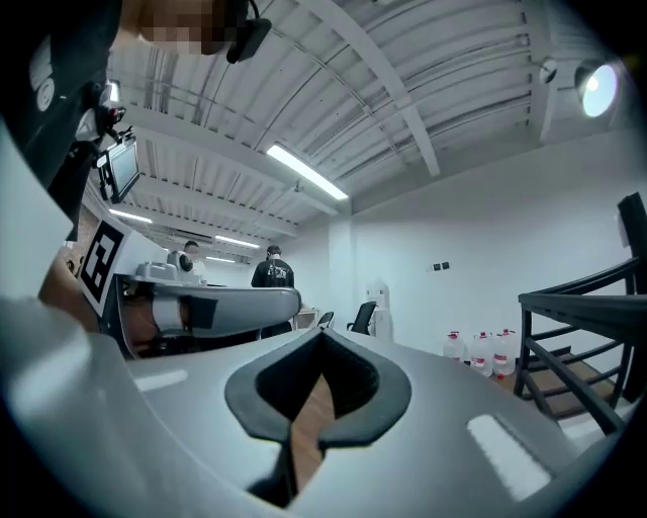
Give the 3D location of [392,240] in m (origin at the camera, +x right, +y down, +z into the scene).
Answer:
(0.962, -0.251, 2.062)

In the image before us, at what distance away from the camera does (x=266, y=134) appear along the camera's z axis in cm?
146.5

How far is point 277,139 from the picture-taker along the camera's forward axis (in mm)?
1547

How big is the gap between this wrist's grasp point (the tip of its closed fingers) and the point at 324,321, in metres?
2.20

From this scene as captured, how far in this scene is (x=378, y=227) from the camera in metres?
2.25

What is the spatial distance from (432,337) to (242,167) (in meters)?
3.08

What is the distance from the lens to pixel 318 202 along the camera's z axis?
2336mm

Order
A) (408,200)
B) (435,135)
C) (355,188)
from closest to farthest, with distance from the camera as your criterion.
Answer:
(435,135) → (408,200) → (355,188)

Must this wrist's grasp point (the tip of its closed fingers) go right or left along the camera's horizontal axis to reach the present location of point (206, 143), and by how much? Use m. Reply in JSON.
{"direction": "left", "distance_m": 1.375}

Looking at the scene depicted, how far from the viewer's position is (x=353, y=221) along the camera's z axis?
2591 mm

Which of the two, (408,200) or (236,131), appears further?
(408,200)

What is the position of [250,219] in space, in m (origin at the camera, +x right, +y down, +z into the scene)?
(-1.557, -0.814, 2.970)

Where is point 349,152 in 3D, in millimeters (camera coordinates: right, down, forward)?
(317, -1370, 1747)

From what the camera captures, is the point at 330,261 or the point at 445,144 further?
the point at 330,261

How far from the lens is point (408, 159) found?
176.5 cm

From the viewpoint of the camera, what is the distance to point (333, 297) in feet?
8.26

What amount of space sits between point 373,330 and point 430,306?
0.75m

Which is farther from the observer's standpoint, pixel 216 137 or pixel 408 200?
pixel 408 200

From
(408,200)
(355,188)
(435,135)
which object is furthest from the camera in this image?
(355,188)

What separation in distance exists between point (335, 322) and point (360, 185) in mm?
2265

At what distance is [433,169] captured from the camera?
5.173 ft

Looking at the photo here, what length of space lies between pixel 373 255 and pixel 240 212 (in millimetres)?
2682

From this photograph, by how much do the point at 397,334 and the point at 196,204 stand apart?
12.940 ft

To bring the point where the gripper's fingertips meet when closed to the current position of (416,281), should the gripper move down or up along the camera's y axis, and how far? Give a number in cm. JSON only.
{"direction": "down", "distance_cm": 24.5}

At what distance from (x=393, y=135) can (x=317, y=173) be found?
3.476ft

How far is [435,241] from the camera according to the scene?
5.371 ft

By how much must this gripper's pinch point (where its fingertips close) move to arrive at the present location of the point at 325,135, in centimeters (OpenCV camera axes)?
(0.9, -149.9, 141.7)
